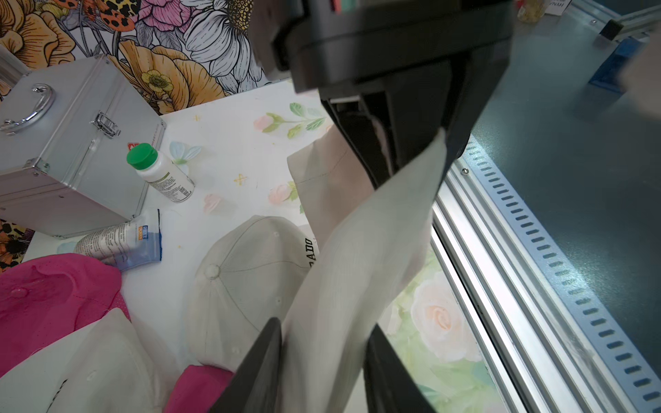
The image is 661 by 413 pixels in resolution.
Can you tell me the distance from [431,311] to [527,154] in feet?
0.98

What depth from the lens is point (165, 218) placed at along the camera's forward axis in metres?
0.43

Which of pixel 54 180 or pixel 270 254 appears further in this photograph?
pixel 54 180

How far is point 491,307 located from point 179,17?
2.429 feet

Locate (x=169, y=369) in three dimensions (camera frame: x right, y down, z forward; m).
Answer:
(-0.205, 0.212, 0.309)

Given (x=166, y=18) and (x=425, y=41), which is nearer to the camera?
(x=425, y=41)

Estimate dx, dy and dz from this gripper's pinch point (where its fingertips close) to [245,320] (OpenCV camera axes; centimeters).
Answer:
(-8.1, 6.7, 14.6)

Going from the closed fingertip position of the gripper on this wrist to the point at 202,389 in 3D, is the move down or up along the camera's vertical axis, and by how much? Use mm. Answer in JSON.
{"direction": "down", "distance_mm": 130}

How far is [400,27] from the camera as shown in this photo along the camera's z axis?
6.5cm

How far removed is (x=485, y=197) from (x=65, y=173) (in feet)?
2.02

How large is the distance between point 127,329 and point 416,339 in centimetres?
35.9

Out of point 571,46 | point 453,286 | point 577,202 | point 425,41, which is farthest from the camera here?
point 571,46

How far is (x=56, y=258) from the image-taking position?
13.03 inches

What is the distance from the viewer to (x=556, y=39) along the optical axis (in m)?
0.50

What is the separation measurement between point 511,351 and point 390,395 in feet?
1.01

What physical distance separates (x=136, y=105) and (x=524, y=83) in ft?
2.55

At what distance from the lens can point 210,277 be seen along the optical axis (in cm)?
24.4

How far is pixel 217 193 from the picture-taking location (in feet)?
1.43

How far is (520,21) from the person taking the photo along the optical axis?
546 millimetres

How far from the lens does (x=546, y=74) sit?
46.0cm

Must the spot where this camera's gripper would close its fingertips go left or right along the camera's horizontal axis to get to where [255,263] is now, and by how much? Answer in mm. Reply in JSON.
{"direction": "left", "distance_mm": 74}

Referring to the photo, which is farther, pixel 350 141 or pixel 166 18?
pixel 166 18

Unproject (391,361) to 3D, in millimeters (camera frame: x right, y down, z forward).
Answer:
(21, 47, 72)

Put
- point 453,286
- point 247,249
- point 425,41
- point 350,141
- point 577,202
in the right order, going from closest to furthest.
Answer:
point 425,41 → point 350,141 → point 247,249 → point 453,286 → point 577,202

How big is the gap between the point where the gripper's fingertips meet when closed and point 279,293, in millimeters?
167

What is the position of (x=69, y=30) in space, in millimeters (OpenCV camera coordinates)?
(-516, -322, 469)

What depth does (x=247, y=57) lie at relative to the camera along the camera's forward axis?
22.97 inches
